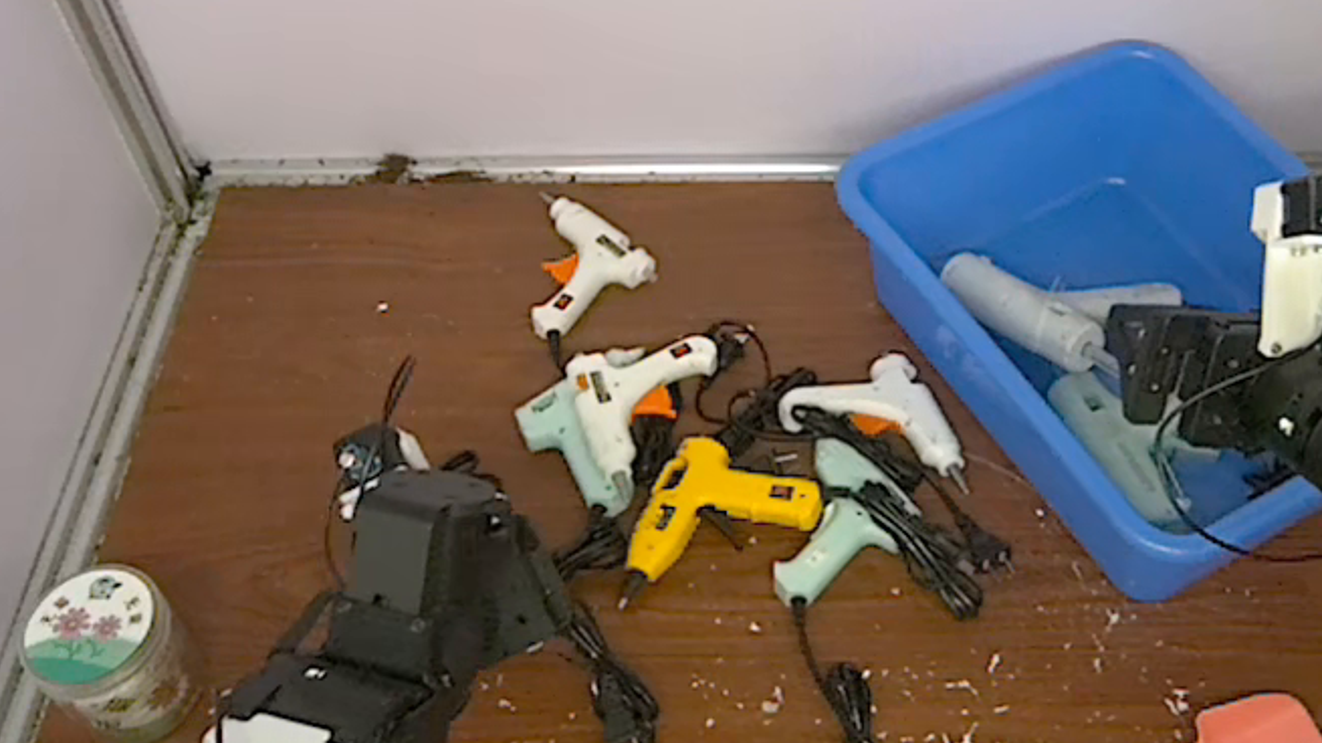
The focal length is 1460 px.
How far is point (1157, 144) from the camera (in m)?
1.145
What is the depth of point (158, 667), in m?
0.893
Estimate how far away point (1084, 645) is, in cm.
96.7
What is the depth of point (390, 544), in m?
0.673
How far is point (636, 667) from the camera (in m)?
0.960
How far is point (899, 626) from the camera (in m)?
0.980
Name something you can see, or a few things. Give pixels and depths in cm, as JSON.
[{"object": "small mint glue gun", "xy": [850, 525], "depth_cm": 99.5}, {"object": "small white glue gun", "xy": [602, 255], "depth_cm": 117.3}, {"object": "pink plastic scoop", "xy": [1270, 737], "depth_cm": 91.2}]
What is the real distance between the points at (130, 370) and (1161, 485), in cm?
80.8
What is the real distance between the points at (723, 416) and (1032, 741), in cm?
31.2
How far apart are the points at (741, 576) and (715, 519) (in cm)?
4.4
